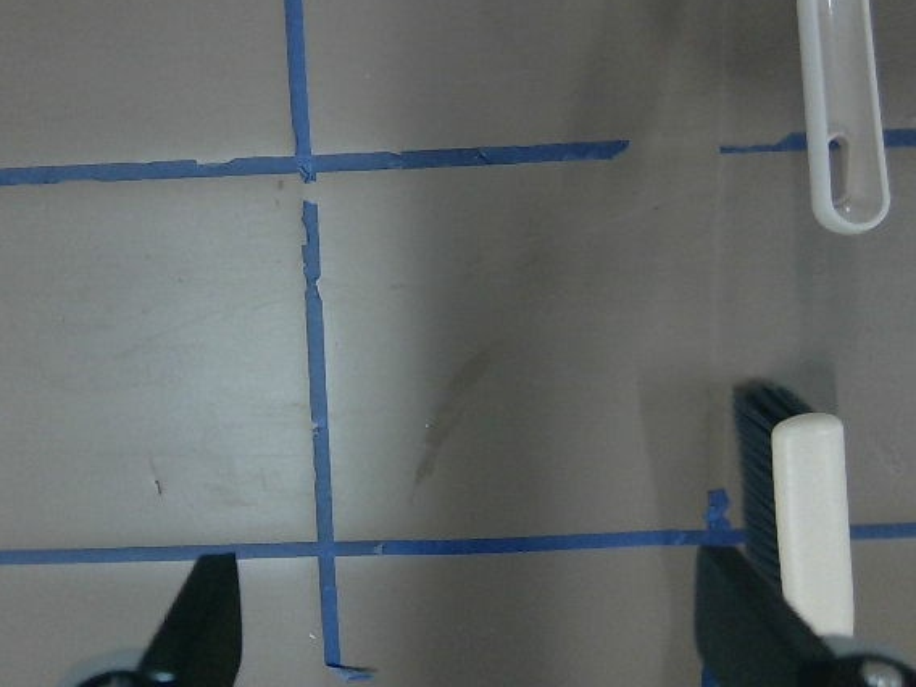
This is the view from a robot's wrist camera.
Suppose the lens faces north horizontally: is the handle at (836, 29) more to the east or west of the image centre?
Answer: east
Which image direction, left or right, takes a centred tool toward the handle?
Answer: right
